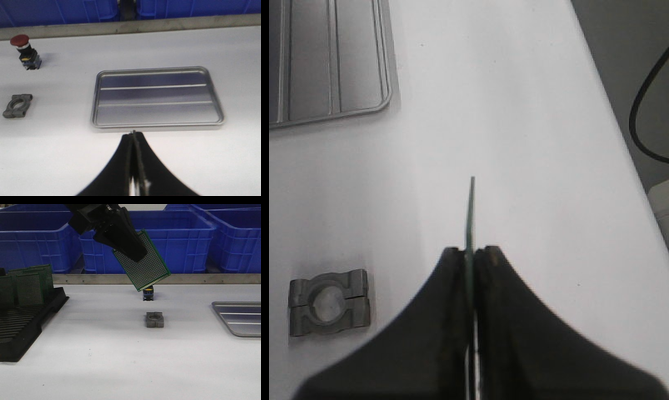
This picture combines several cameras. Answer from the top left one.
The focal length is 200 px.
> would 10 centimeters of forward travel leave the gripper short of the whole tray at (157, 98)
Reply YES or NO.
YES.
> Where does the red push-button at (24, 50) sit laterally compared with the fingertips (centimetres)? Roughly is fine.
Should be 22 centimeters left.
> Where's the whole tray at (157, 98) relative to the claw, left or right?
Pretty sure it's right.
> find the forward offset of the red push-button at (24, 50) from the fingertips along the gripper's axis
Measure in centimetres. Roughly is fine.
It's 34 centimeters.
